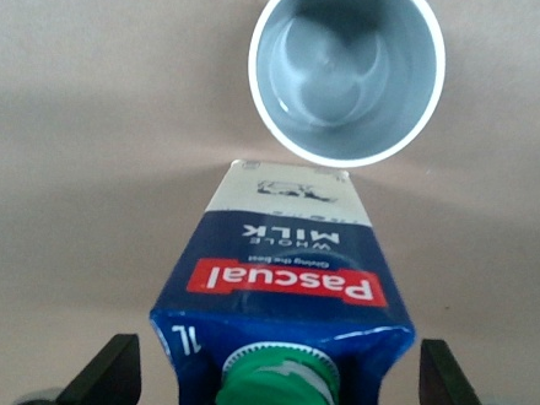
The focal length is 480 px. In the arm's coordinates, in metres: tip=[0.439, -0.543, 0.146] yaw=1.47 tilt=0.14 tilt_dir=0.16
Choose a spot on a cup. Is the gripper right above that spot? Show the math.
Cup: at (349, 53)
Where the gripper would land: (280, 364)
Gap right in the image ≈ 0.041 m
Gap up in the image ≈ 0.110 m
Image right, in the arm's axes = (cos(yaw), sin(yaw)) = (cos(1.47), sin(1.47)) = (0.101, 0.995)
Image up, in the arm's axes = (-sin(yaw), cos(yaw)) = (-0.995, 0.101)
Move = gap right * image right + gap up * image up = 0.041 * (0.101, 0.995) + 0.110 * (-0.995, 0.101) = (-0.105, 0.052) m
Goal = tip + move = (0.439, -0.543) + (-0.105, 0.052) = (0.334, -0.491) m
Distance to move = sqrt((-0.105)^2 + 0.052^2) = 0.117 m
Lined up (within 0.02 m)? 0.117 >= 0.02, so no
